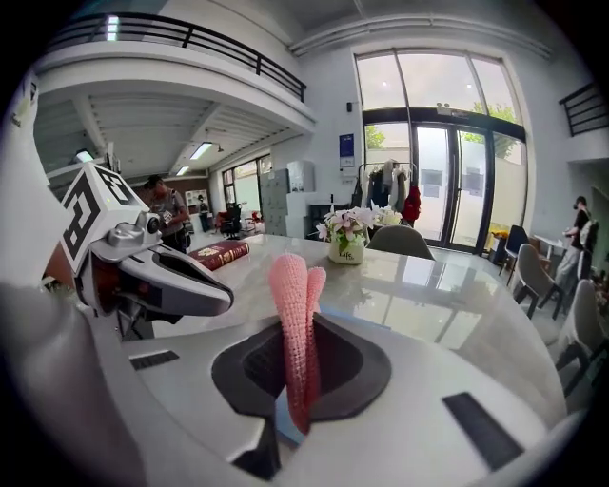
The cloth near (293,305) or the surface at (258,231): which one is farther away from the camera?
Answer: The surface at (258,231).
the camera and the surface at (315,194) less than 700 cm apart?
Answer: Yes.
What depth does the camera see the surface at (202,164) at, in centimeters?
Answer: Approximately 437.5 cm.
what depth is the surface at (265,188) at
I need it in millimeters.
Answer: Approximately 3497 mm.
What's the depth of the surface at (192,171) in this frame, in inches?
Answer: Approximately 176.7 in.
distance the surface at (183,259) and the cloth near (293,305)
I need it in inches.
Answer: Approximately 5.4 in.
